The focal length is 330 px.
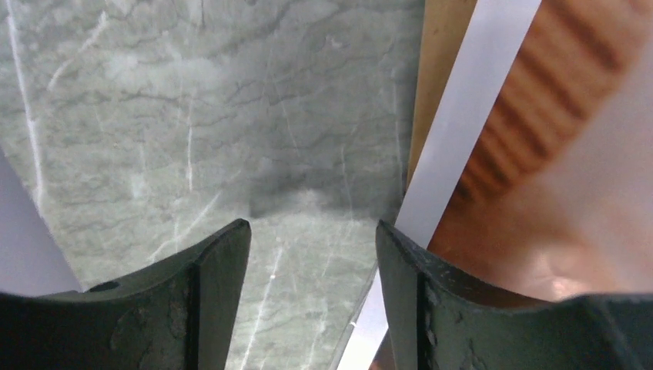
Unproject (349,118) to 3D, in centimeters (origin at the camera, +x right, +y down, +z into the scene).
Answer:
(1.0, -2.7, 13.0)

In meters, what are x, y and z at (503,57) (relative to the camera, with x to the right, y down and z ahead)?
(0.060, -0.043, 0.110)

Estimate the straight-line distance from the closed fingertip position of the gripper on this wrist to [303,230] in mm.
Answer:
10

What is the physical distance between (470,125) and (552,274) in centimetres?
8.2

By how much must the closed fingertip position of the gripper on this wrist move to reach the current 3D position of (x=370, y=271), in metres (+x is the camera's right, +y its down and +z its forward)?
(0.028, 0.024, 0.015)

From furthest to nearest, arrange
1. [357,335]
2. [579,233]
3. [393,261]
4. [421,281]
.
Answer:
[357,335] → [579,233] → [393,261] → [421,281]

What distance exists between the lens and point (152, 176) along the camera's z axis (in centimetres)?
15.5

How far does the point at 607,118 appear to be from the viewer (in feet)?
0.37

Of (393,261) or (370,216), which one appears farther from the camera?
(370,216)

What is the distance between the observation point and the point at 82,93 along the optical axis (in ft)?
0.46

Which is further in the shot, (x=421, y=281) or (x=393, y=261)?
(x=393, y=261)

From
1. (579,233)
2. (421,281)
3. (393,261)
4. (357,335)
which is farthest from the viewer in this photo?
(357,335)

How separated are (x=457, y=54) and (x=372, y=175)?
0.06m

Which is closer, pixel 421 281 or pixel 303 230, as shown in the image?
pixel 421 281

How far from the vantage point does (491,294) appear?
70 millimetres

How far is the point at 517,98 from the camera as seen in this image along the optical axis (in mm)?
116

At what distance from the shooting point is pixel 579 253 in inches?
5.53

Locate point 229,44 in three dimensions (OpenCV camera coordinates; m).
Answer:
(-0.036, -0.053, 0.123)

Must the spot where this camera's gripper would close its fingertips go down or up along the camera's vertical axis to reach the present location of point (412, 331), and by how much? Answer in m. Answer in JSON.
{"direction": "down", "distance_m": 0.021}

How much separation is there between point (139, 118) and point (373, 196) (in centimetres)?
10.6

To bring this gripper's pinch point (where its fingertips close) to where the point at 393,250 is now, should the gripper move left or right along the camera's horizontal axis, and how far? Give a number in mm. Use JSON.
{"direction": "right", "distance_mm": 29}

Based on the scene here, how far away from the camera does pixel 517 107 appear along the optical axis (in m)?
0.12

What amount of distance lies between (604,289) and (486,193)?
7.4cm

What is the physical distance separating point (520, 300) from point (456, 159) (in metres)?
0.07

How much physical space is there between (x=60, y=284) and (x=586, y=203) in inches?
11.10

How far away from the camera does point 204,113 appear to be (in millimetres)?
137

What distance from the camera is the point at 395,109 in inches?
4.96
